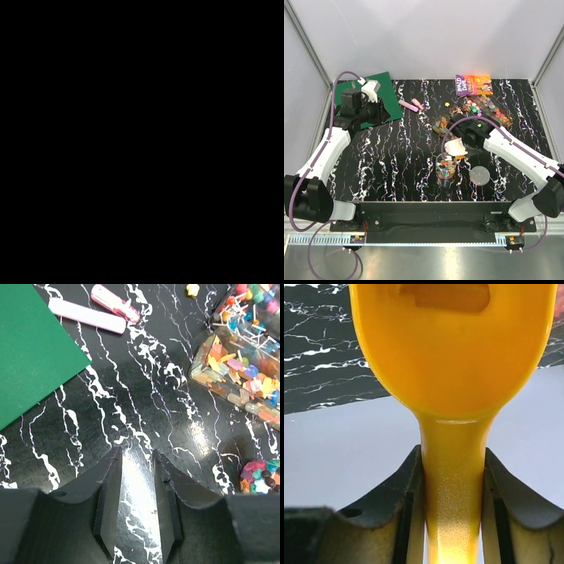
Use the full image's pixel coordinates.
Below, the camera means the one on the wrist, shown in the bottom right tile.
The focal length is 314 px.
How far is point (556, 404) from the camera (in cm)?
69.1
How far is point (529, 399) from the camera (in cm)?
67.2
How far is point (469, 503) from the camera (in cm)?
11.3
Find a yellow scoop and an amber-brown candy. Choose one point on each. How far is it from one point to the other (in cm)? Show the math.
Yellow scoop: at (449, 344), depth: about 9.5 cm
Amber-brown candy: at (445, 290), depth: about 9.1 cm
Offset across the image: about 1.5 cm
Depth offset = 9.5 - 9.1 = 0.4 cm
Total distance = sqrt(offset across the image^2 + depth offset^2) = sqrt(1.5^2 + 0.4^2) = 1.6 cm
